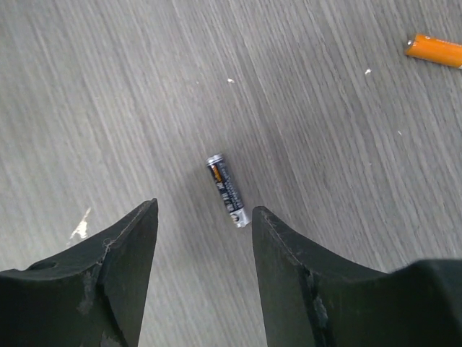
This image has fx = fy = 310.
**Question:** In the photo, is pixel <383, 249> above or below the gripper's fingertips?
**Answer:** Below.

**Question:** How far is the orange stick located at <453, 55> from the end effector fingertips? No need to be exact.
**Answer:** 14 centimetres.

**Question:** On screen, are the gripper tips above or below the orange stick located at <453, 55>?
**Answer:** Below.

